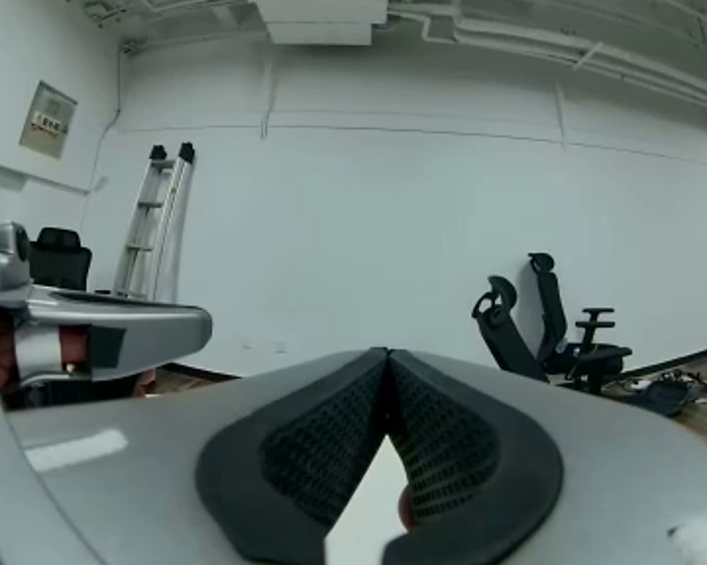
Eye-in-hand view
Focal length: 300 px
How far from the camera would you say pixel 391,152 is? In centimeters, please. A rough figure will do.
132 centimeters from the camera.

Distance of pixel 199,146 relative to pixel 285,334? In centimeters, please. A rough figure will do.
roughly 108 centimeters

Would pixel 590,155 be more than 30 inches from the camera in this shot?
Yes

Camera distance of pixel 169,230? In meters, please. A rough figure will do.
1.46 meters from the camera.

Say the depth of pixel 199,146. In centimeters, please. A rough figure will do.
The depth is 143 centimeters.

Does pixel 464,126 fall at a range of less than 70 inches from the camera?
Yes

